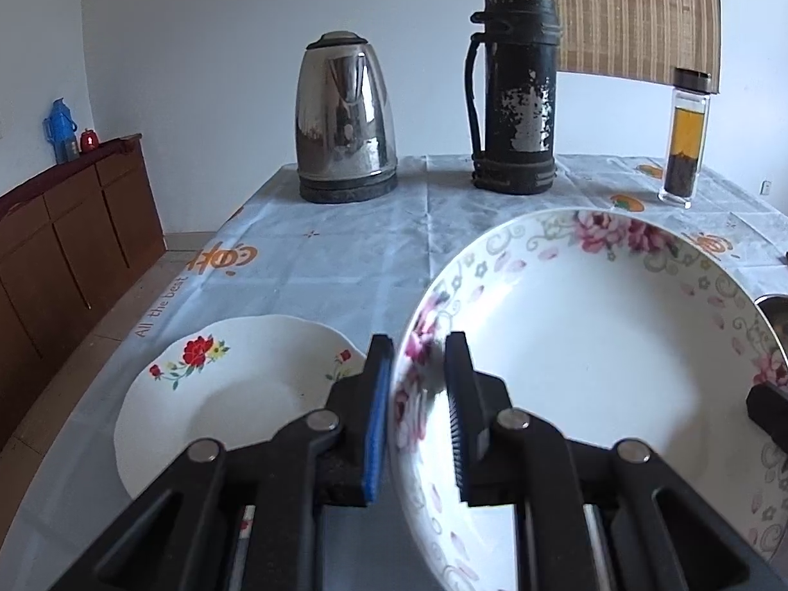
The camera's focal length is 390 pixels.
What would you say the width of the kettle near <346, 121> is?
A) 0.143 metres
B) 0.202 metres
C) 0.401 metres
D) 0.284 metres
A) 0.143 metres
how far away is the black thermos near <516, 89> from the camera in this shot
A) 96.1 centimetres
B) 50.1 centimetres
B) 50.1 centimetres
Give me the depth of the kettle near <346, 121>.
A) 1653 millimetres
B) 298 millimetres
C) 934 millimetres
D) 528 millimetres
D) 528 millimetres
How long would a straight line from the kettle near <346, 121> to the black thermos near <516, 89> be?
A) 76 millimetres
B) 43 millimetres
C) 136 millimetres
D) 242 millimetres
D) 242 millimetres
